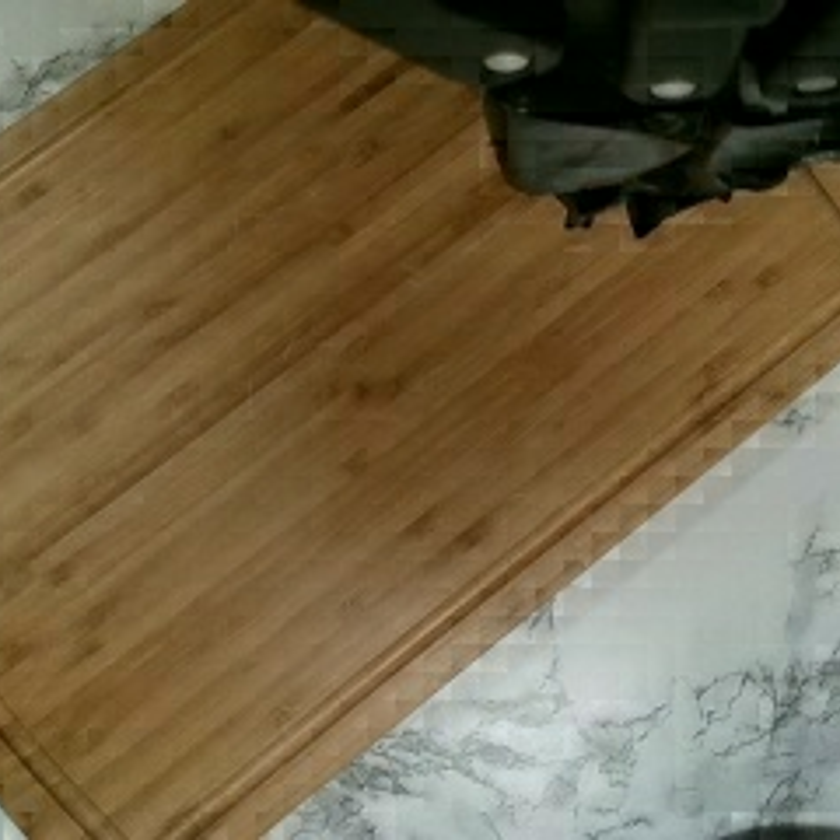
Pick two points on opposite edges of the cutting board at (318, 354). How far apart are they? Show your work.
Physical size: about 29.1 cm
Endpoints: (91, 70), (526, 613)
Size in the image = sqrt((526 - 91)^2 + (613 - 70)^2) = 696 px
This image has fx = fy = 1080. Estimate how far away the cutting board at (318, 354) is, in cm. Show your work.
Depth = focal length * physical size / size in the image = 1080 * 29.1 / 696 = 45.2 cm
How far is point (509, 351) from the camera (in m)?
0.429
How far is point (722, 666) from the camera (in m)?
0.418
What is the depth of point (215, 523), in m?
0.419
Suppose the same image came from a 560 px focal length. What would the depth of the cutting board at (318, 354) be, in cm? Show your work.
Depth = focal length * physical size / size in the image = 560 * 29.1 / 696 = 23.4 cm
